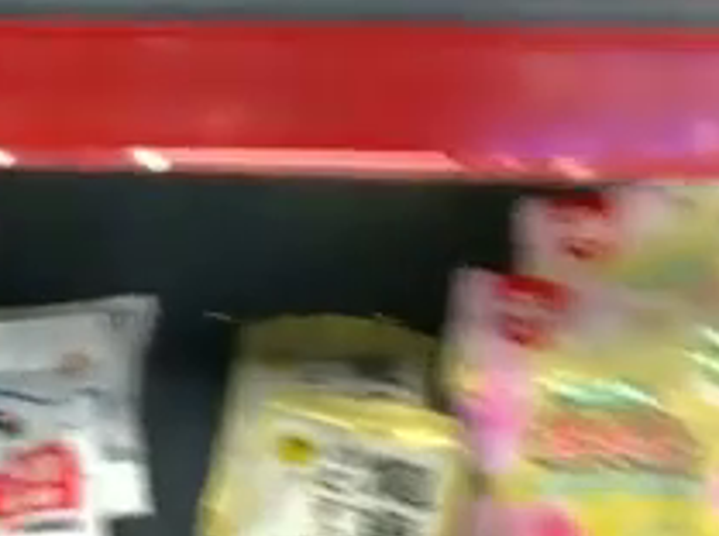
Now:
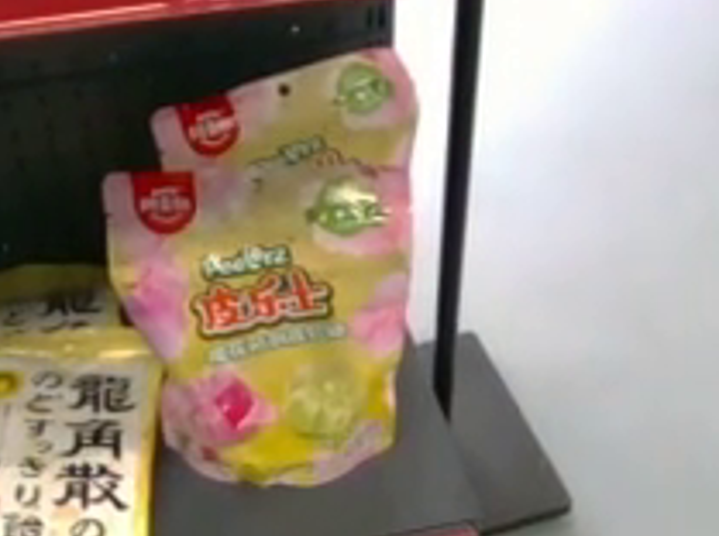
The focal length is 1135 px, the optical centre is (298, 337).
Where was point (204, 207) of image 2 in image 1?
[568, 324]
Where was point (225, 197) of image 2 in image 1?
[594, 317]
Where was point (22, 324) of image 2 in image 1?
[321, 384]
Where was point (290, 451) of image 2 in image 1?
out of view
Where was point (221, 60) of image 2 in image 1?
hidden
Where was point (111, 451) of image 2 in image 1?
out of view
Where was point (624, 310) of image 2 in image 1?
out of view
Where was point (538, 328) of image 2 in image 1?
out of view
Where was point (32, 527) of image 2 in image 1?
out of view
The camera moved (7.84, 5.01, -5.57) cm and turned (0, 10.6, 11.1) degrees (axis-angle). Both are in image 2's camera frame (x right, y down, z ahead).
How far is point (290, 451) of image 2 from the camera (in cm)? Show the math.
Match in image 1: out of view, so can't triangulate
Depth by eye ≈ 69.4 cm
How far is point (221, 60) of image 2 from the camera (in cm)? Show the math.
Match in image 1: hidden, so can't triangulate
Depth by eye ≈ 76.0 cm
